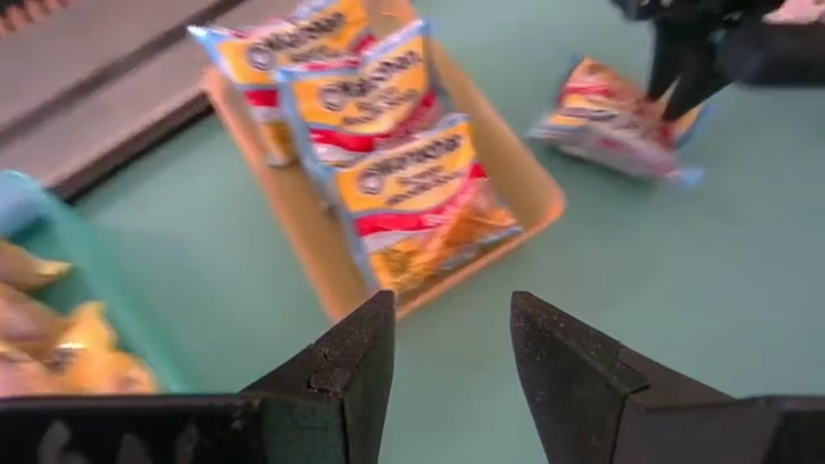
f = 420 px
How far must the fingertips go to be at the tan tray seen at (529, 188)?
240 millimeters.
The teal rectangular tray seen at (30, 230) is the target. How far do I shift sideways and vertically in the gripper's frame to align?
Left 325 millimeters; down 55 millimeters.
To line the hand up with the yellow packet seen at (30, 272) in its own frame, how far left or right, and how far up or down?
Left 308 millimeters; down 80 millimeters.
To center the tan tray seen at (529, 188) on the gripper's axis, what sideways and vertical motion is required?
Right 78 millimeters; down 22 millimeters.
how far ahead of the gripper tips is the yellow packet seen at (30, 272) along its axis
192 millimeters.
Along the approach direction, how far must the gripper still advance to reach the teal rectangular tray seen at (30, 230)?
220 millimeters.
